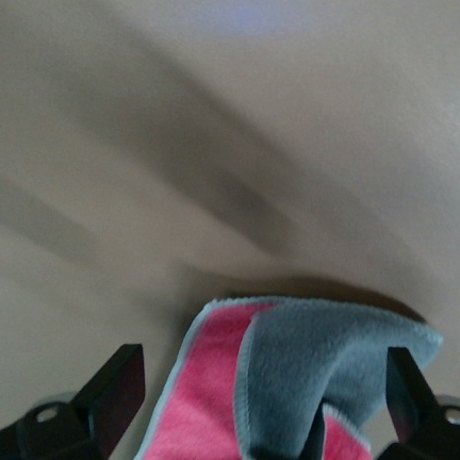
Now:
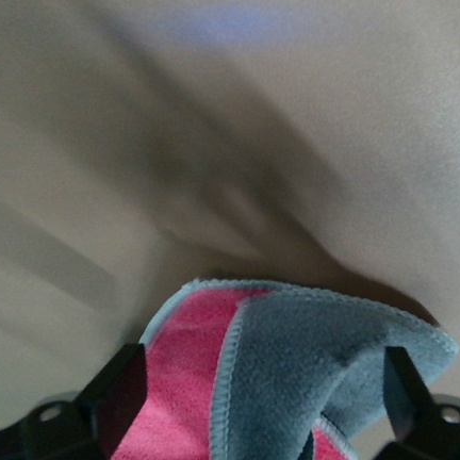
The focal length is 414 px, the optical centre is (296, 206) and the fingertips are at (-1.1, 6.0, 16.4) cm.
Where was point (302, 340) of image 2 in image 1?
[300, 339]
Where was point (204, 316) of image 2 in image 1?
[225, 329]
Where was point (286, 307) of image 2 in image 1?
[288, 315]
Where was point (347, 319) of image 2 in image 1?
[336, 321]
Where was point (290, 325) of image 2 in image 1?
[290, 329]
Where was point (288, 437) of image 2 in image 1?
[295, 417]
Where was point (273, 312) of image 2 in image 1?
[277, 320]
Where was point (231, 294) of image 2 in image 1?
[244, 310]
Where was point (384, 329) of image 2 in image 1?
[368, 326]
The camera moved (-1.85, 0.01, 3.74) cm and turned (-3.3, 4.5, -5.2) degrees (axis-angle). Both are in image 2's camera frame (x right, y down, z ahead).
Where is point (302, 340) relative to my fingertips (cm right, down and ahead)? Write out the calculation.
Same point in image 1: (300, 339)
Lens distortion: small
With the camera's turn undone = (300, 339) rotated by (3.3, -4.5, 5.2) degrees = (257, 312)
Shift in x = 257 − 302 = -45 px
Pixels from centre = 257 − 296 = -39 px
Depth = (focal length × move right − pixels from centre × move ahead) ÷ shift = (414 × (-1.85) − (-39) × 3.74) ÷ (-45) = (-765.9 − (-145.86)) ÷ (-45) = -620.04 ÷ (-45) = 13.8 cm
Right of the camera = (x − centre x) × depth ÷ focal length = (302 − 296) × 13.8 ÷ 414 = 0.2 cm
Down from the camera = (y − centre y) × depth ÷ focal length = (340 − 206) × 13.8 ÷ 414 = 4.5 cm
From the fingertips = (right, down, depth) − fingertips = (0.2, 4.5, 13.8) − (-1.1, 6.0, 16.4) = (1.3, -1.5, -2.6) cm
Between the fingers? maybe
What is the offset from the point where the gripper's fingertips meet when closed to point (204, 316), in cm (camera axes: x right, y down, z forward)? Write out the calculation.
Same point in image 1: (225, 329)
Lens distortion: small
With the camera's turn undone = (225, 329) rotated by (3.3, -4.5, 5.2) degrees = (182, 297)
Shift in x = 182 − 204 = -22 px
Pixels from centre = 182 − 296 = -114 px
Depth = (focal length × move right − pixels from centre × move ahead) ÷ shift = (414 × (-1.85) − (-114) × 3.74) ÷ (-22) = (-765.9 − (-426.36)) ÷ (-22) = -339.54 ÷ (-22) = 15.4 cm
Right of the camera = (x − centre x) × depth ÷ focal length = (204 − 296) × 15.4 ÷ 414 = -3.4 cm
Down from the camera = (y − centre y) × depth ÷ focal length = (316 − 206) × 15.4 ÷ 414 = 4.1 cm
From the fingertips = (right, down, depth) − fingertips = (-3.4, 4.1, 15.4) − (-1.1, 6.0, 16.4) = (-2.3, -1.9, -1.0) cm
Between the fingers? no
